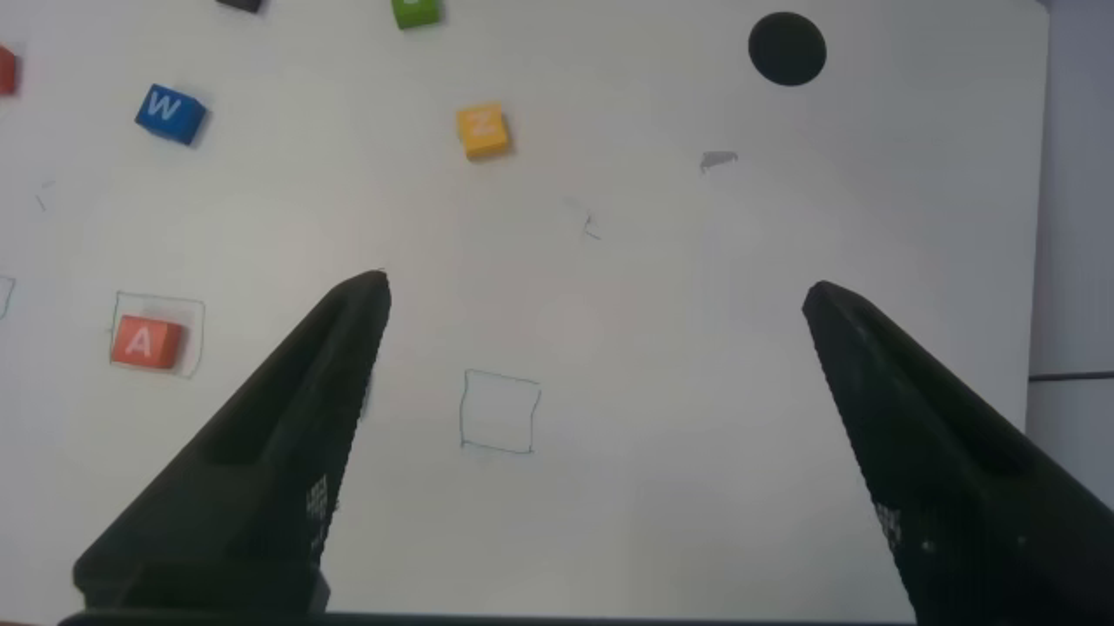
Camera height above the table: 38 cm.
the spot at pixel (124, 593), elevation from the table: 30 cm.
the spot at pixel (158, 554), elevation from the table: 30 cm.
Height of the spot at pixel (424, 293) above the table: 0 cm.
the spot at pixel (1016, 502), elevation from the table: 31 cm.
